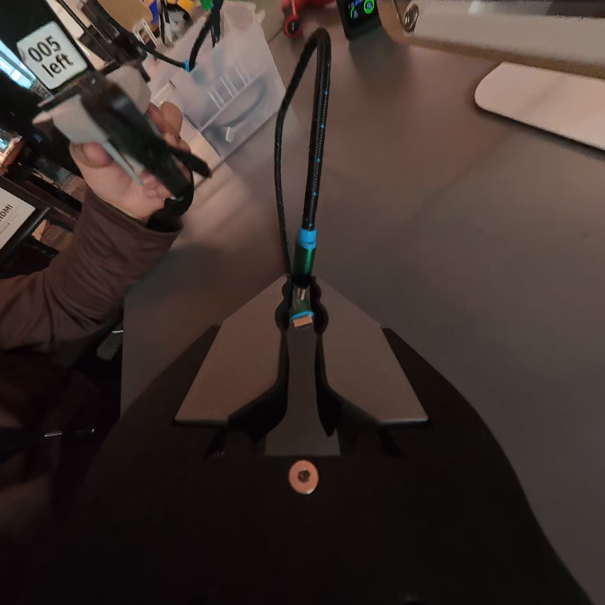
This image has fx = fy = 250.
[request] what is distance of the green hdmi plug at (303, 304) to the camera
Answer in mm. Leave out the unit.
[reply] 161
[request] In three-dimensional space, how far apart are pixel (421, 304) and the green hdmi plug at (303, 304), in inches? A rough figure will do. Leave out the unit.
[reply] 3
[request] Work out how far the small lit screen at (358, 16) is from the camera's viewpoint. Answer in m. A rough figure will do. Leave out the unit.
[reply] 0.33
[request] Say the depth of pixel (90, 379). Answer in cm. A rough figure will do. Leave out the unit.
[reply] 42
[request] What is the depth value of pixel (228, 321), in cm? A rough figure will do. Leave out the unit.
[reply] 10
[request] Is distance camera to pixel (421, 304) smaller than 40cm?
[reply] Yes.
